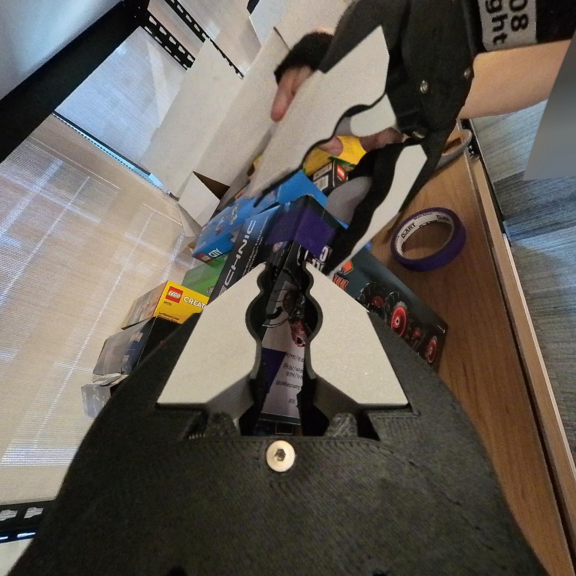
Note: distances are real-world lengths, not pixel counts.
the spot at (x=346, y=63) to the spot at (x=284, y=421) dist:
7.7 inches.
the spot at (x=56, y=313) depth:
18.5 inches.
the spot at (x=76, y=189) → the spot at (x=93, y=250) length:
5.5 inches.
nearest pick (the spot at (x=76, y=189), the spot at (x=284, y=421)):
The spot at (x=284, y=421).
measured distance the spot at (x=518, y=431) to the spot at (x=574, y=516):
2.4 inches.
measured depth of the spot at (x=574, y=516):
7.7 inches.
